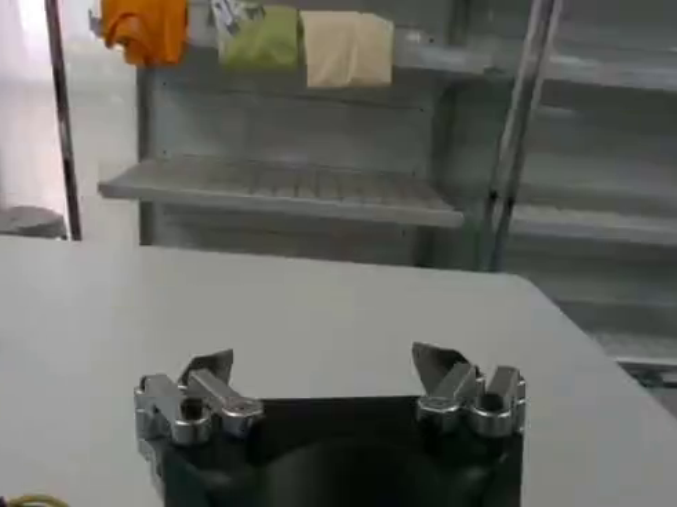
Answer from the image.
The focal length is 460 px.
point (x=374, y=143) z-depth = 1.43 meters
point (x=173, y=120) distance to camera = 1.39 meters
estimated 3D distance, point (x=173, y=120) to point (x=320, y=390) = 1.26 meters
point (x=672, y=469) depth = 0.32 meters
